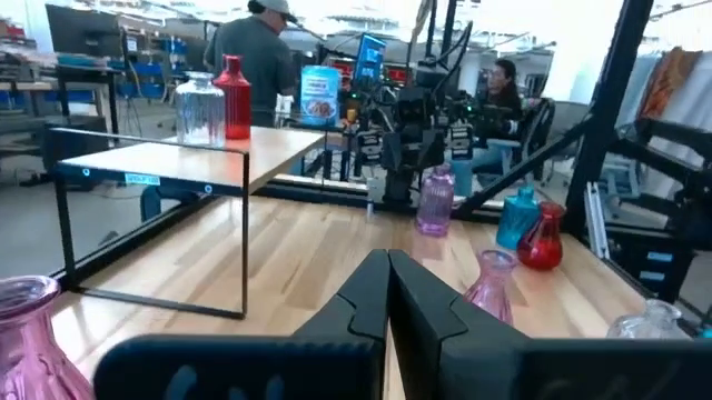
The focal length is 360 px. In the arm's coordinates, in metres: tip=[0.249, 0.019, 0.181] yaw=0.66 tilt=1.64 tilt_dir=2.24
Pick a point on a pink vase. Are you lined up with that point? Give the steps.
Pink vase: pixel (40, 377)
Spot straight below the gripper: below the picture
Gap right in the picture ≈ -0.157 m
Gap up in the picture ≈ 0.043 m
Picture right, in the arm's axes = (cos(yaw), sin(yaw)) = (cos(0.66), sin(0.66)) = (0.790, 0.613)
Picture up, in the arm's axes = (-sin(yaw), cos(yaw)) = (-0.613, 0.790)
Move = gap right × picture right + gap up × picture up = -0.157 × (0.790, 0.613) + 0.043 × (-0.613, 0.790) = (-0.150, -0.062) m
Goal = tip + move = (0.249, 0.019) + (-0.150, -0.062) = (0.099, -0.043) m
Length of the move = √((-0.150)² + (-0.062)²) = 0.162 m
Lined up (within 0.02 m)? 0.162 ≥ 0.02, so no
